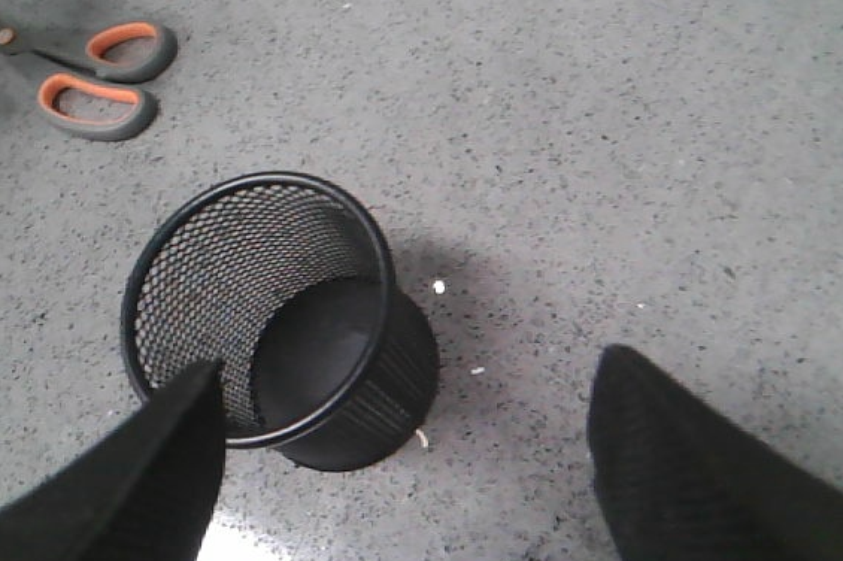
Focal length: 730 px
1. Tell me whether the scissors sits left of the fingers. Return a boolean.
True
2. What forward advance puts the fingertips level with the scissors? Use a full sentence.
The fingertips would draw even with the scissors after a forward move of 33.7 centimeters.
